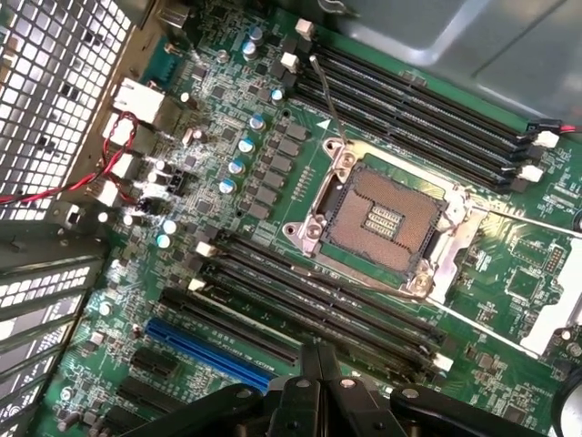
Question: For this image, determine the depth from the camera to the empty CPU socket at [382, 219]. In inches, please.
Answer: 8 inches.

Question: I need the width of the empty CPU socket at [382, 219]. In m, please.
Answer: 0.06 metres.

